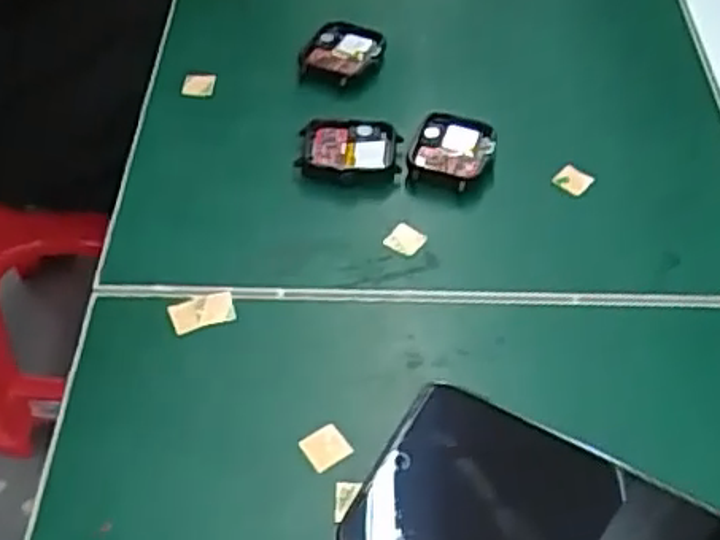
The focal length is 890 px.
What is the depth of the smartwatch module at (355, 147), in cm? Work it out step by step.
Edge pixels: (293, 164), (400, 168)
Physical size ≈ 5.1 cm
Size in the image = √((400 - 293)² + (168 - 164)²) = 107 px
Depth = focal length × physical size / size in the image = 890 × 5.1 / 107 = 42.4 cm
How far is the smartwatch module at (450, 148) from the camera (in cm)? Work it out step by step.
Edge pixels: (409, 148), (491, 165)
Physical size ≈ 4.0 cm
Size in the image = √((491 - 409)² + (165 - 148)²) = 84 px
Depth = focal length × physical size / size in the image = 890 × 4.0 / 84 = 42.4 cm
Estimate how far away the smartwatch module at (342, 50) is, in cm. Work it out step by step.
Edge pixels: (299, 54), (384, 54)
Physical size ≈ 4.5 cm
Size in the image = 384 - 299 = 85 px
Depth = focal length × physical size / size in the image = 890 × 4.5 / 85 = 47.1 cm
